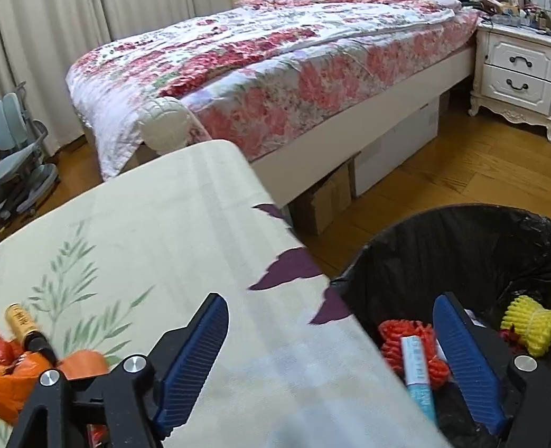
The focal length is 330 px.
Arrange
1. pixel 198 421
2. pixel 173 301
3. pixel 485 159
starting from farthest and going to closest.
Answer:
1. pixel 485 159
2. pixel 173 301
3. pixel 198 421

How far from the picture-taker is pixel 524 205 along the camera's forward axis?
38.22 inches

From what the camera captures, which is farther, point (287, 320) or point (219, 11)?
point (219, 11)

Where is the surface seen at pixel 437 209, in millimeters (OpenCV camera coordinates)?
(162, -14, 300)

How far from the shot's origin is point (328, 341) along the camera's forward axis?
162mm

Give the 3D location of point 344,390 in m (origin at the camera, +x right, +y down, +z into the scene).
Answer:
(0.030, 0.081, 0.141)

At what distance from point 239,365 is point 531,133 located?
6.154ft

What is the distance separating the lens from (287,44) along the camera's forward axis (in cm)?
73.6

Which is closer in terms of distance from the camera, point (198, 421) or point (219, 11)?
point (198, 421)

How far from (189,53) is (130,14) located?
217.8 centimetres

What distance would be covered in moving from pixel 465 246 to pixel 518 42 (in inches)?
59.67

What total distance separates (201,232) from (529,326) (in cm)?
32.0

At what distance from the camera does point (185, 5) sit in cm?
242.0

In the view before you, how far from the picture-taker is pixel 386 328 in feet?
0.865

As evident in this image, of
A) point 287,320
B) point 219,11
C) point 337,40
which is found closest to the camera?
point 287,320

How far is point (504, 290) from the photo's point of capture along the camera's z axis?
0.967 ft

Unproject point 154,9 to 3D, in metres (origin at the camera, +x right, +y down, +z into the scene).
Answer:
(-1.150, -1.829, 2.266)

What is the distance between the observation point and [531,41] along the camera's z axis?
100.4 centimetres

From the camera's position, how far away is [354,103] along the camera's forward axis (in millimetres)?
874

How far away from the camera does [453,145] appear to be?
134.2 centimetres

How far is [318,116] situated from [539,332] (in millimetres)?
707

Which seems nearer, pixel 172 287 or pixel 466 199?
pixel 172 287

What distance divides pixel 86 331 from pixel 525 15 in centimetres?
207.4
